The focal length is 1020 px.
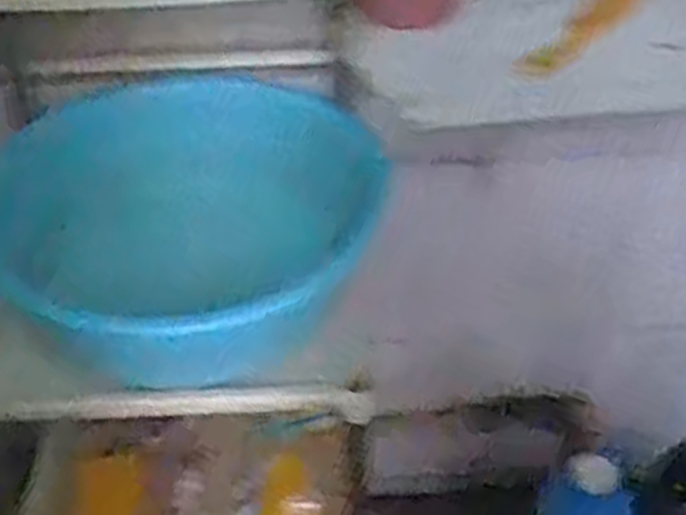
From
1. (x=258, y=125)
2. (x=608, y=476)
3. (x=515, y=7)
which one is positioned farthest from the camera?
(x=608, y=476)

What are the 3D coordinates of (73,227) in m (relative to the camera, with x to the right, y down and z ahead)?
(-0.311, -0.035, 1.178)

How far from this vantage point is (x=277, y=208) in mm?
1194

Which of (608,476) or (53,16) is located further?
(608,476)

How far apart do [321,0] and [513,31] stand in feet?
0.620

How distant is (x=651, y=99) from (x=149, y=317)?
651 mm

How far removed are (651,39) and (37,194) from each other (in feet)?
2.219

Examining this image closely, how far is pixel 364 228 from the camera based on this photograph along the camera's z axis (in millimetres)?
1253

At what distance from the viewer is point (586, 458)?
3.938ft

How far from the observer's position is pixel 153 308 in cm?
126.7

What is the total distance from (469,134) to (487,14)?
0.172m

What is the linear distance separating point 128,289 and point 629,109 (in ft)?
2.043

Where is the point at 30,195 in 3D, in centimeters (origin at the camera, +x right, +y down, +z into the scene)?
(-35.1, -6.9, 114.5)

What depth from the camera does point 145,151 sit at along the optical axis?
111.3 centimetres

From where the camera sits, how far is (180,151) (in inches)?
43.91

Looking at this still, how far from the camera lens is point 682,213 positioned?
1181 millimetres

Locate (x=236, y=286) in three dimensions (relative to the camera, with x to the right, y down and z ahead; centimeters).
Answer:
(-13.3, 3.6, 128.3)

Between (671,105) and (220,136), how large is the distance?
1.515 feet

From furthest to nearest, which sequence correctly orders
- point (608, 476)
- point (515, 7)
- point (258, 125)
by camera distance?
point (608, 476) > point (258, 125) > point (515, 7)

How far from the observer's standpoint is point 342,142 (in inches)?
43.94

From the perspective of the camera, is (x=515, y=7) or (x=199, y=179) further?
(x=199, y=179)

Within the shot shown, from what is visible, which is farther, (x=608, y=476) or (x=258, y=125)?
(x=608, y=476)

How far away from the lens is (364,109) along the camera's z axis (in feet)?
3.477
